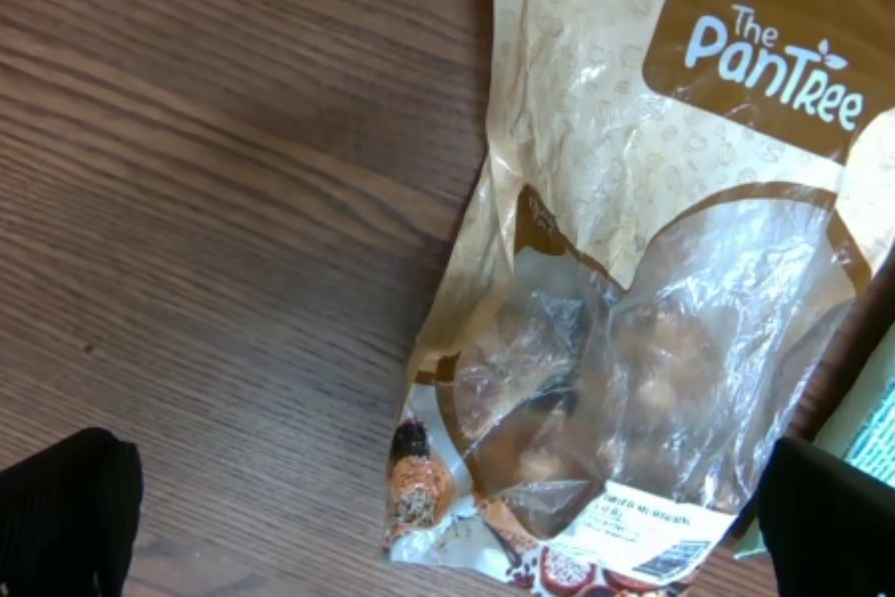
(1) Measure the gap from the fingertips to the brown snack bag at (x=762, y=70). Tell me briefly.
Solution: Roughly 5.0 inches.
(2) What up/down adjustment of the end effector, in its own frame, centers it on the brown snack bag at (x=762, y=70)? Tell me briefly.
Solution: Go 1.6 inches up.
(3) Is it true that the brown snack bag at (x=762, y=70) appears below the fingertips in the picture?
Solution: No.
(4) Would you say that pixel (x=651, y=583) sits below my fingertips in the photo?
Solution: Yes.
